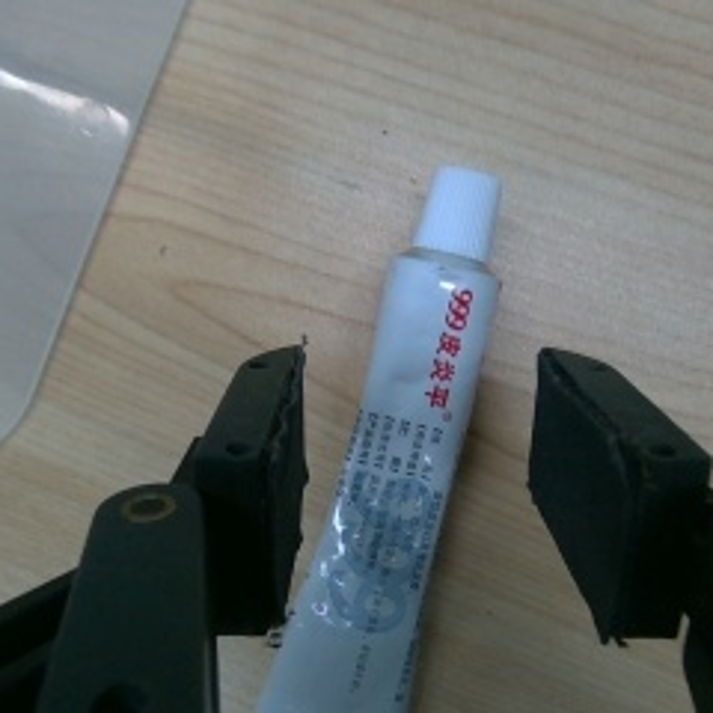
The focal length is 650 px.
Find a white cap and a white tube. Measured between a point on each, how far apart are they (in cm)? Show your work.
White cap: at (458, 215), depth ~ 12.0 cm
White tube: at (349, 640), depth ~ 11.7 cm
Gap across the image ~ 8.1 cm
Depth gap = 12.0 - 11.7 = 0.3 cm
Straight-line distance = sqrt(gap across the image**2 + depth gap**2) = sqrt(8.1**2 + 0.3**2) = 8.1 cm
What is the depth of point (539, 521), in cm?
13.4
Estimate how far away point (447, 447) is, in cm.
12.1
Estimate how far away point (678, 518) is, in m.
0.070
